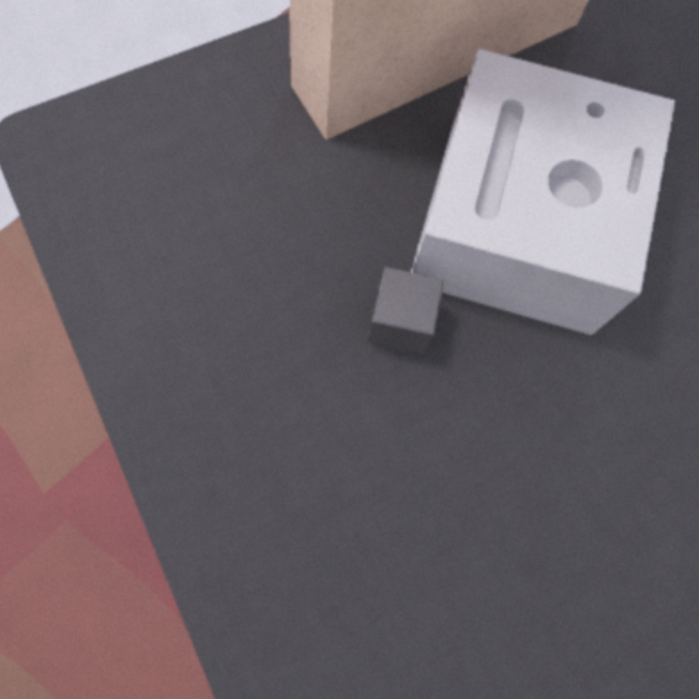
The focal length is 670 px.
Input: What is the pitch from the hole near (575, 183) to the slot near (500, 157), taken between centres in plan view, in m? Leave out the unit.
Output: 0.031
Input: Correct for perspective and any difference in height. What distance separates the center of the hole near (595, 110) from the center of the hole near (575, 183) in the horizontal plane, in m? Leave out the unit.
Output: 0.037
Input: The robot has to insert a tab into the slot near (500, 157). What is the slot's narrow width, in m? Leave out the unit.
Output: 0.010
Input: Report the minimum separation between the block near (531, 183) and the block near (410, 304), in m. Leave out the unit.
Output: 0.006
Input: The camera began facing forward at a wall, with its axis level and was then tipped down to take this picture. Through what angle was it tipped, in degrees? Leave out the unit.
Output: 70
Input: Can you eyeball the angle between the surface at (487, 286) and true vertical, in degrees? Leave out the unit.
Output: 0
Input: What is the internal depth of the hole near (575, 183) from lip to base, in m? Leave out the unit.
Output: 0.012
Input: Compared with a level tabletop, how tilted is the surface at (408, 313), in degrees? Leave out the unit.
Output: 0
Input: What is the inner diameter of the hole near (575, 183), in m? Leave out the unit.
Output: 0.022
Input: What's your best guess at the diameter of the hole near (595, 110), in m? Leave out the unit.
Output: 0.008
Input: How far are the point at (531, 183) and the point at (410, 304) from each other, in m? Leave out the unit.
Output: 0.068
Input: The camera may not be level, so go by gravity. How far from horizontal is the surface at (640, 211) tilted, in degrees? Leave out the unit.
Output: 0
